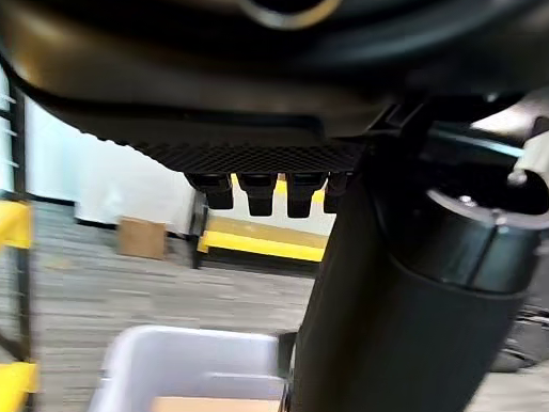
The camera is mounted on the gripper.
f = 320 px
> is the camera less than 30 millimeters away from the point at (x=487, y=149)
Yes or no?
no
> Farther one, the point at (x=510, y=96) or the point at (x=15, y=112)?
I'd go with the point at (x=15, y=112).
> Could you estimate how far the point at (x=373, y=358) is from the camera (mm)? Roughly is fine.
71 millimeters, roughly.
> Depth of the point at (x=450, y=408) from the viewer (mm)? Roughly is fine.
It's roughly 72 millimeters from the lens.
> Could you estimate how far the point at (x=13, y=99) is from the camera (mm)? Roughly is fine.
Around 615 millimeters.
